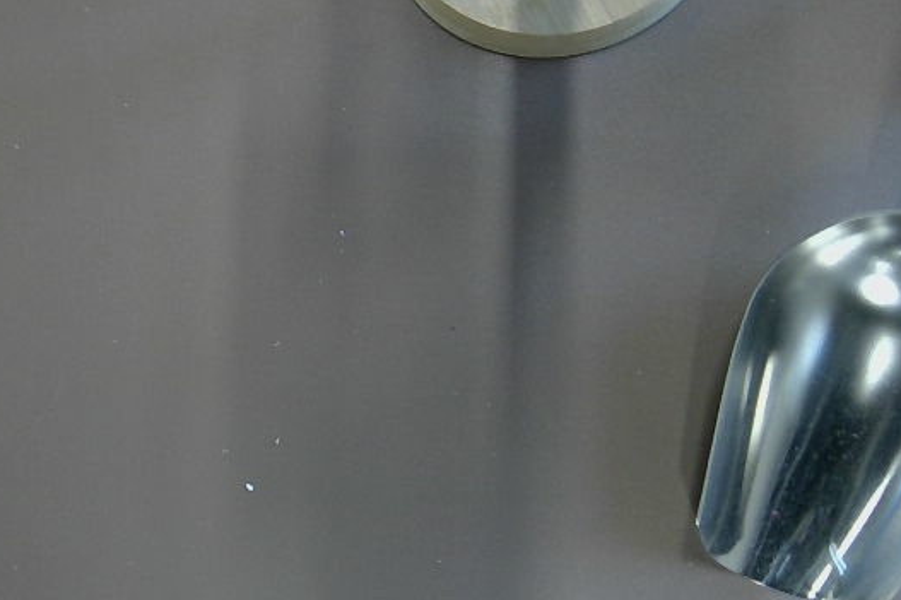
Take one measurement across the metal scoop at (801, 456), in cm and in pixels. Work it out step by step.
Actual span: about 13.0 cm
Endpoints: (801, 243), (801, 595)
Apparent span = 595 - 243 = 352 px
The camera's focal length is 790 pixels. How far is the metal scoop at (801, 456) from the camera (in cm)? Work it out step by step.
Distance = focal length * actual span / apparent span = 790 * 13.0 / 352 = 29.2 cm
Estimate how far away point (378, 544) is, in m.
0.337
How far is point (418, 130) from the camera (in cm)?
35.6
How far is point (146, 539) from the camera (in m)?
0.354
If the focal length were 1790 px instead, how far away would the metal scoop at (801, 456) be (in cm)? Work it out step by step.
Distance = focal length * actual span / apparent span = 1790 * 13.0 / 352 = 66.1 cm
